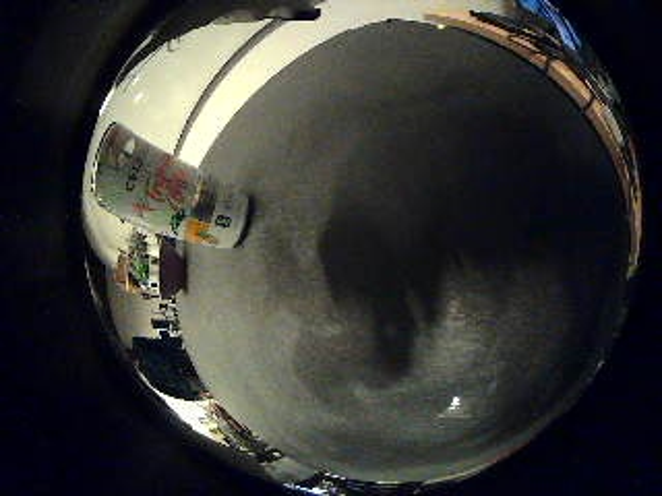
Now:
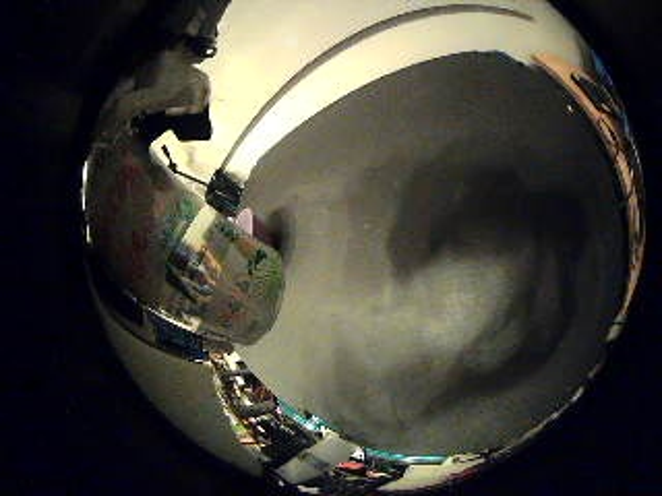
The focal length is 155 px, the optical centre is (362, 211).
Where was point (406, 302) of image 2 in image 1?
[219, 307]
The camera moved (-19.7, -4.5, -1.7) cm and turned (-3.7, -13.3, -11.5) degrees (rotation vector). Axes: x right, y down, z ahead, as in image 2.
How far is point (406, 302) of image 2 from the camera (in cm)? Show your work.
Match in image 1: (219, 307)
Lens distortion: too large to triangulate
Depth ≈ 16.8 cm
